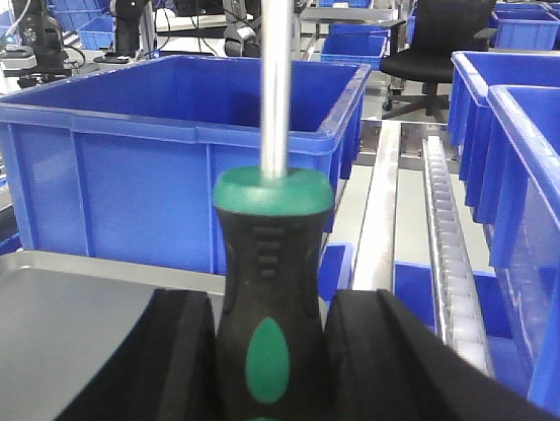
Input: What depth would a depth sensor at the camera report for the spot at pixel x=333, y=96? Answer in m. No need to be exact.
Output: 0.82 meters.
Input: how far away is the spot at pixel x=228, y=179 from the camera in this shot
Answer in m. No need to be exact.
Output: 0.10 meters.
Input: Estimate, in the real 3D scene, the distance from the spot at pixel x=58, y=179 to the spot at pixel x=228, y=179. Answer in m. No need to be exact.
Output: 0.44 meters.
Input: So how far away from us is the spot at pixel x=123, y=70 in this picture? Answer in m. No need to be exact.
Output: 0.69 meters.
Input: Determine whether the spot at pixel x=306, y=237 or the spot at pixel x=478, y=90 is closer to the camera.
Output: The spot at pixel x=306, y=237.
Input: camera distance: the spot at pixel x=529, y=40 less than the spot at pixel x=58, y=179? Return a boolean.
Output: False
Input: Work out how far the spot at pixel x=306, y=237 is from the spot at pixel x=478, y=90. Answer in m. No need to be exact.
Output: 0.58 meters.
